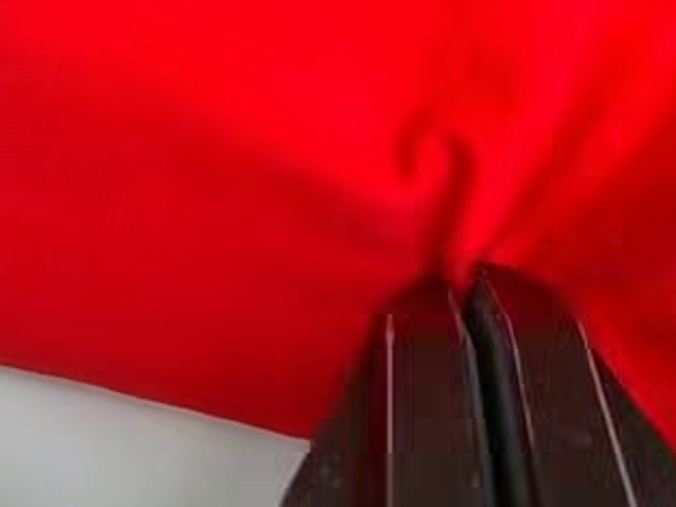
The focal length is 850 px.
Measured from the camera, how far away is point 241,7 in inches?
3.99

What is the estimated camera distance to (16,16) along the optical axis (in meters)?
0.102

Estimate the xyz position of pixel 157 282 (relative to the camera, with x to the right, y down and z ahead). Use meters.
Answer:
(-0.020, 0.003, 0.100)

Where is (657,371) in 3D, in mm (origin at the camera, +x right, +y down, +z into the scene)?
(36, 13, 94)

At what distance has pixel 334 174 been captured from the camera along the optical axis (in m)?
0.095

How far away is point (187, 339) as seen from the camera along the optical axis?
0.100 m

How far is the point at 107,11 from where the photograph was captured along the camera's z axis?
0.101 m

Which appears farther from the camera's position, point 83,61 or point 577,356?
point 83,61

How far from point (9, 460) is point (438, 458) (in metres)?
0.061

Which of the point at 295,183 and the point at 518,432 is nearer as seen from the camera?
the point at 518,432

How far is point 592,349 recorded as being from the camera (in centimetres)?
7.3

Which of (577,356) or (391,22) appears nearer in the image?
(577,356)

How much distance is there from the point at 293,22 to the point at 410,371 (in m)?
0.049

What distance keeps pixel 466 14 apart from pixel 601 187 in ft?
0.086

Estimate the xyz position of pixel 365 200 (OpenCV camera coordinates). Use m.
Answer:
(0.003, -0.006, 0.095)

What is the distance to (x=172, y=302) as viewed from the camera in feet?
0.327

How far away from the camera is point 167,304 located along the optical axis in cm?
10.0

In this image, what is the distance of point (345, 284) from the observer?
9.7 centimetres

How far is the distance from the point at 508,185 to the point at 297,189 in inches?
0.94
